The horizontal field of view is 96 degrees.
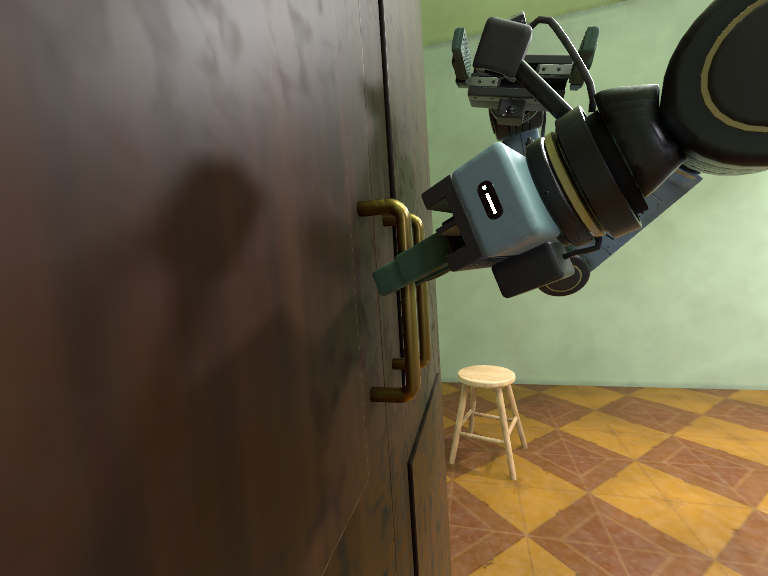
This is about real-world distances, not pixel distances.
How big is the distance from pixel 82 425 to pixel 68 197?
0.05 m

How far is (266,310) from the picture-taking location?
0.14 m

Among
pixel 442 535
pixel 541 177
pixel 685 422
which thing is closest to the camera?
pixel 541 177

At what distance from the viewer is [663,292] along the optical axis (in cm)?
251.8

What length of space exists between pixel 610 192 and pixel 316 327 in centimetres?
15.1

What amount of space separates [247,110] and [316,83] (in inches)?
3.06

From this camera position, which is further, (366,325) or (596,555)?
(596,555)

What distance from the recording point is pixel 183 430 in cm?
9.6

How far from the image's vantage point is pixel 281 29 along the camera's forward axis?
0.16 metres

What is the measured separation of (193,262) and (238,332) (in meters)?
0.03

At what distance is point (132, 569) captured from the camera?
3.18 inches

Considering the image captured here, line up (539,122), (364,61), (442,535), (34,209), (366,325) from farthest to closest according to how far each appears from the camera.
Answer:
1. (442,535)
2. (539,122)
3. (364,61)
4. (366,325)
5. (34,209)

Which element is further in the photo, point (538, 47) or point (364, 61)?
point (538, 47)

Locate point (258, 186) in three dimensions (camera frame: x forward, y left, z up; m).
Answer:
(0.135, 0.049, 0.040)

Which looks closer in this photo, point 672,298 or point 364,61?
point 364,61

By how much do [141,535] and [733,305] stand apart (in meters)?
3.44

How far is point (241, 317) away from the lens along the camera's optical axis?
4.81 inches

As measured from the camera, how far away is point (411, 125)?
1.691ft

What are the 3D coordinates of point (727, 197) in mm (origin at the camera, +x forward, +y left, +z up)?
(2376, -2375, 626)

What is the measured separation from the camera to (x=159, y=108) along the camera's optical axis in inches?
3.68

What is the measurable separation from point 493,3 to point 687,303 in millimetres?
2531

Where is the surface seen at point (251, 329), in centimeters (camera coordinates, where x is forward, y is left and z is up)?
(12.7, 4.9, -1.5)

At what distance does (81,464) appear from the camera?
0.235 ft
